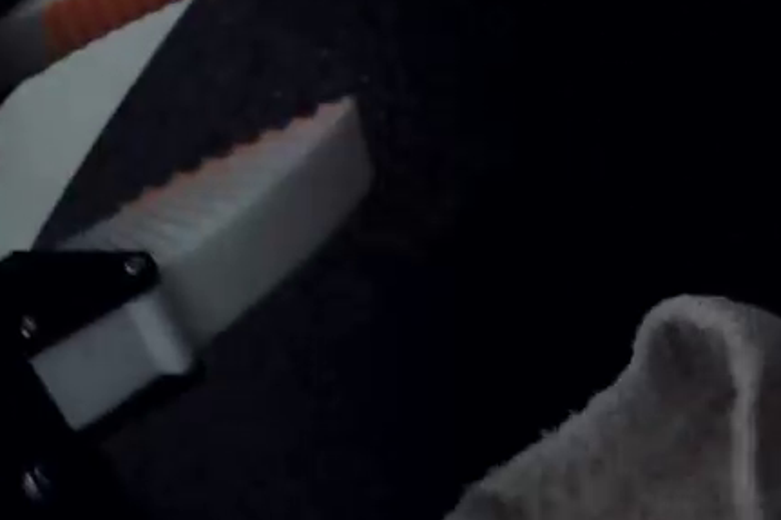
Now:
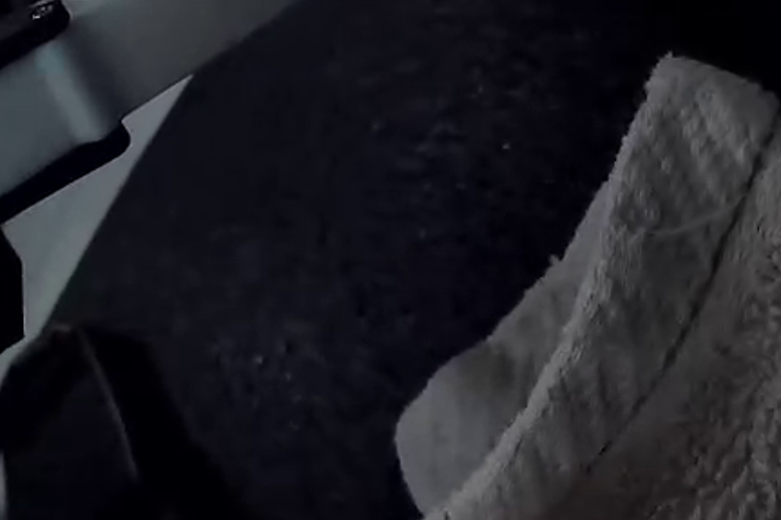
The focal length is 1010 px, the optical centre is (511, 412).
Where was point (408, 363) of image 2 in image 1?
[357, 438]
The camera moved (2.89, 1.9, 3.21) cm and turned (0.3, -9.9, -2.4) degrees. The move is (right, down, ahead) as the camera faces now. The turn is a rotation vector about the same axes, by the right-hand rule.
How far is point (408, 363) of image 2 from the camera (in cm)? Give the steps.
In image 1: (357, 438)
Lens distortion: small
Without the rotation = (357, 438) rotated by (-0.3, 9.9, 2.4) degrees = (532, 440)
Parallax in x = 532 − 408 = 124 px
Pixels from centre = 532 − 511 = 21 px
Depth = (focal length × move right − pixels from centre × move ahead) / parallax = (1010 × 2.89 − 21 × 3.21) / 124 = (2918.9 − 67.41) / 124 = 2851.49 / 124 = 23.0 cm
